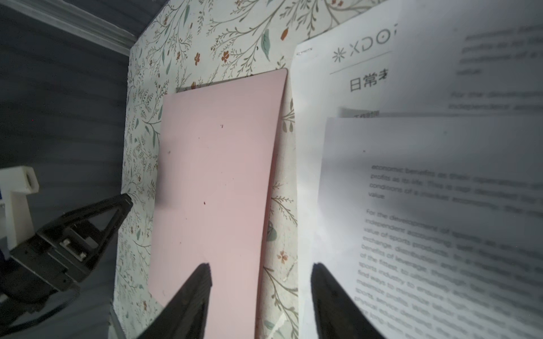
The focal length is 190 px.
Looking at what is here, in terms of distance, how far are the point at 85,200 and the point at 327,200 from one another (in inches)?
26.49

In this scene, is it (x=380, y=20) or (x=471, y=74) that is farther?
(x=380, y=20)

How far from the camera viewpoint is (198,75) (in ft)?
0.936

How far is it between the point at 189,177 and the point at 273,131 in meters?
0.138

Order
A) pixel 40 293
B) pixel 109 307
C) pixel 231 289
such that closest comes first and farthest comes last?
pixel 231 289, pixel 40 293, pixel 109 307

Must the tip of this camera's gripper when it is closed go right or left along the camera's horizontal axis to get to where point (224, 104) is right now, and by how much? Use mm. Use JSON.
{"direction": "left", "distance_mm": 43}

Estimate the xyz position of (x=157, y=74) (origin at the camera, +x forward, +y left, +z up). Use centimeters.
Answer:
(39.8, 21.7, 17.8)

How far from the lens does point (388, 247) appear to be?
11.8cm

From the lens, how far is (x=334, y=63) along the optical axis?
0.144 metres

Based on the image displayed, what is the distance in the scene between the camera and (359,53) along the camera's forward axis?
0.436 ft

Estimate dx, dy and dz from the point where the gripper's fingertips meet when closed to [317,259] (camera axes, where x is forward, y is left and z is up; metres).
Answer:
(0.052, -0.044, -0.018)

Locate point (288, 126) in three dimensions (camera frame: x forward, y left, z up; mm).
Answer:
(172, -24, 32)

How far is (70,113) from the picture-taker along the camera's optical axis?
0.503m

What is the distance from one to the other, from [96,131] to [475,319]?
0.751m

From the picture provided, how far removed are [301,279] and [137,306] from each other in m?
0.452

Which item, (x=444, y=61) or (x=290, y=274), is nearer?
(x=444, y=61)

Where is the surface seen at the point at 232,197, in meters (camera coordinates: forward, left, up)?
(0.195, 0.030, -0.031)

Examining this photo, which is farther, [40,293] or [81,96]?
[81,96]

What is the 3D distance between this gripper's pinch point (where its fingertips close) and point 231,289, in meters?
0.116

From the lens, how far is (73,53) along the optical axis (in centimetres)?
50.3

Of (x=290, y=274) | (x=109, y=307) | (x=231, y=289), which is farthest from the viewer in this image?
(x=109, y=307)

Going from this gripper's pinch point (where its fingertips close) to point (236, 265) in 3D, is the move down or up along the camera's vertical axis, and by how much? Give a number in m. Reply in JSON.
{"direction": "down", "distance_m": 0.041}

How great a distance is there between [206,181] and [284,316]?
14.8 centimetres

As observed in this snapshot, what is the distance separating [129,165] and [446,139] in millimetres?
606

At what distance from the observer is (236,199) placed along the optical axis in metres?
0.191

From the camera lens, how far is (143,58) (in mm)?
466

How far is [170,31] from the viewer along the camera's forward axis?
0.363 m
